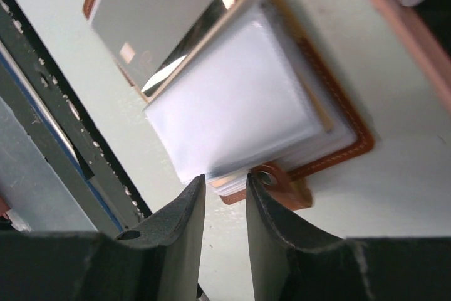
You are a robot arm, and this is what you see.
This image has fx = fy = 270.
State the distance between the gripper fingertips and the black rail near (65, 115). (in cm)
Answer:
around 18.7 centimetres
